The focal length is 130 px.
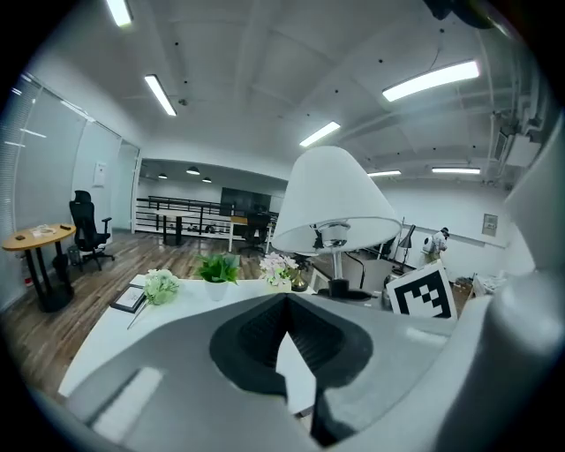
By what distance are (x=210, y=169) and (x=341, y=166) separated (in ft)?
16.289

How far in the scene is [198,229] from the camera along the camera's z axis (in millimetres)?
3584

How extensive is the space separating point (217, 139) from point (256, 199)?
239.0 cm

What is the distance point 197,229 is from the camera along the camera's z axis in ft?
11.623

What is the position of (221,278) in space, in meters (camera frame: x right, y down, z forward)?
(-0.225, 0.187, 0.434)

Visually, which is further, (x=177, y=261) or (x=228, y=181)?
(x=228, y=181)

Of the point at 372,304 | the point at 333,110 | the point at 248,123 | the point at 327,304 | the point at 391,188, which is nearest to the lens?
the point at 327,304

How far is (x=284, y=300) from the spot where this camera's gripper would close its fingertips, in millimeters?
15

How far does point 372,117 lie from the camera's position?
2.093 meters

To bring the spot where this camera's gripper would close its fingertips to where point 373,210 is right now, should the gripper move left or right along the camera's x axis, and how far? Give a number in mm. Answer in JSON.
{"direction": "right", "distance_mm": 88}

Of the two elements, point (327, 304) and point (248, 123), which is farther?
point (248, 123)

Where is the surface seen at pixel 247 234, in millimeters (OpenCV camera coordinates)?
(-804, 175, 2869)

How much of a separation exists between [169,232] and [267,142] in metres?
3.800

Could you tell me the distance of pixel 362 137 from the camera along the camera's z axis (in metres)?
2.820

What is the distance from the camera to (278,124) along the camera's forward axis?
319.7cm

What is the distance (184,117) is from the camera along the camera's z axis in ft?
8.047

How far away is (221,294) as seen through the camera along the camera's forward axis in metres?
0.450

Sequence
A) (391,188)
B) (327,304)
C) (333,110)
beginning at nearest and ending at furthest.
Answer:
1. (327,304)
2. (333,110)
3. (391,188)

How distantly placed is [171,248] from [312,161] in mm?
3340

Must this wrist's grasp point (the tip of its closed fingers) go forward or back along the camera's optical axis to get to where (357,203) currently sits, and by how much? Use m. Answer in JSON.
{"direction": "forward", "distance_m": 0.022}

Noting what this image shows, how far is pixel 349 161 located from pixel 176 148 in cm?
436.9

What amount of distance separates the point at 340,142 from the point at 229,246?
4.194m

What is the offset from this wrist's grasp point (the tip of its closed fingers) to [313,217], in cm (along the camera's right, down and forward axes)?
(2.3, -6.3, 2.8)

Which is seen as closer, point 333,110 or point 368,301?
point 368,301

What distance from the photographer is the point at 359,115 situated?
2.177 m

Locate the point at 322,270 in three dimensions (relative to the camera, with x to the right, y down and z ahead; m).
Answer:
(0.303, 0.349, 0.999)

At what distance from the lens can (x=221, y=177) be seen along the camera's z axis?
4220 mm
